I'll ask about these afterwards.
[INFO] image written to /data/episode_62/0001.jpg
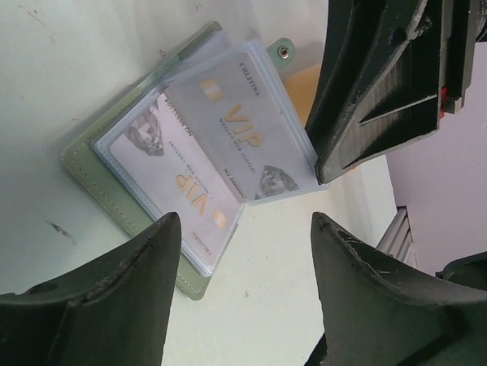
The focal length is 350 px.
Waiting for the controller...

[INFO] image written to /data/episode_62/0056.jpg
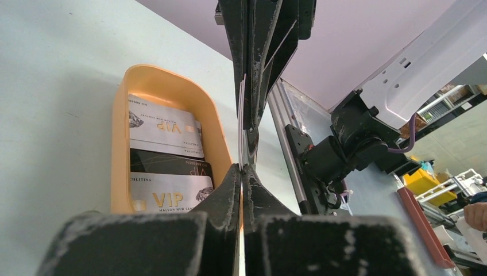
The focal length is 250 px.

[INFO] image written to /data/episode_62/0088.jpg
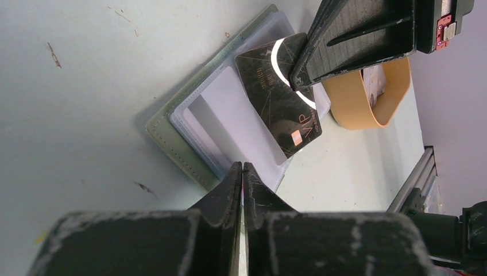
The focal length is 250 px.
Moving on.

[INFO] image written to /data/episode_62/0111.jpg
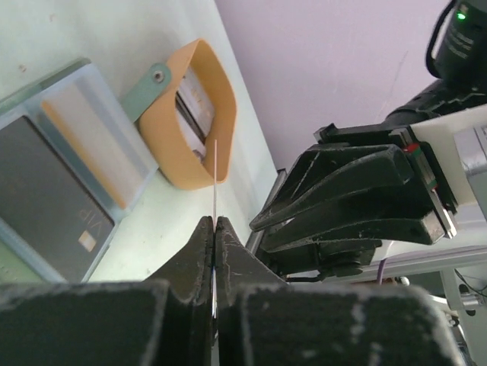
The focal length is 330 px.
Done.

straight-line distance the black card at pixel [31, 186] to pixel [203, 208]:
21.1 cm
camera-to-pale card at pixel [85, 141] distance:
20.4 cm
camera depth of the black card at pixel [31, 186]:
16.2 cm
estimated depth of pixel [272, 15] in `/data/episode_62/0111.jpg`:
67.3 cm
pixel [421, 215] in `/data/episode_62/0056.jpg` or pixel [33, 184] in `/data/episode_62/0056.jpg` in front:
pixel [33, 184] in `/data/episode_62/0056.jpg`
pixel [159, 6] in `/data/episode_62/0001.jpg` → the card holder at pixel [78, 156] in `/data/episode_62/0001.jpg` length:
11.2 cm
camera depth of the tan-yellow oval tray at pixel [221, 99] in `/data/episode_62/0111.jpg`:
42.3 cm
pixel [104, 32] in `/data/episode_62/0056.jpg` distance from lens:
31.1 cm
